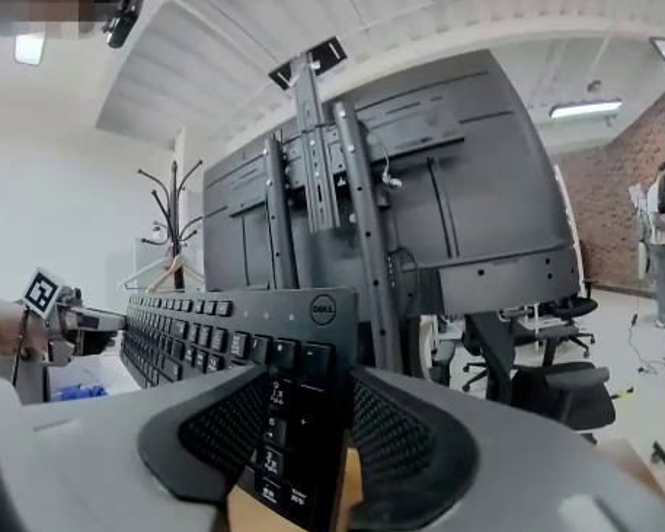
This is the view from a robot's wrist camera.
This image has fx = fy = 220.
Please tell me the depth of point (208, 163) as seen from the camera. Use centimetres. Somewhere near 207.8 centimetres.
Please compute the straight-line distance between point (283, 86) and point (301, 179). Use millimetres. Straight line: 464 millimetres.
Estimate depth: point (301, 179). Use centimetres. It's 51.6 centimetres away.
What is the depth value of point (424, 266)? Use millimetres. The depth is 470 millimetres.
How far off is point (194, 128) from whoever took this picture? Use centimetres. I'd estimate 191.6 centimetres.
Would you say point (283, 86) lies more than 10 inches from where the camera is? Yes.
